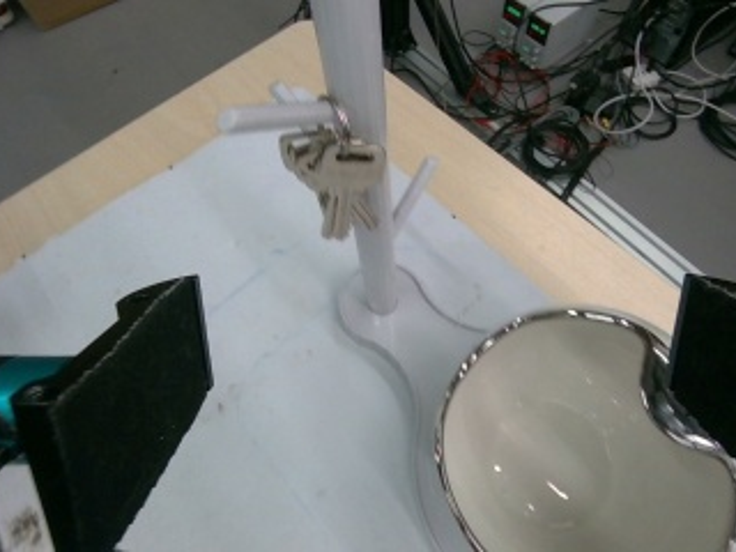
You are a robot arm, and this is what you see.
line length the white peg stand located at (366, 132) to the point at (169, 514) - 26 cm
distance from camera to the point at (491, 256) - 36 cm
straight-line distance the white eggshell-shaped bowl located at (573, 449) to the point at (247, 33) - 157 cm
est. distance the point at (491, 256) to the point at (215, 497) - 24 cm
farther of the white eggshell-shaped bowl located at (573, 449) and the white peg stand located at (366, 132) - the white eggshell-shaped bowl
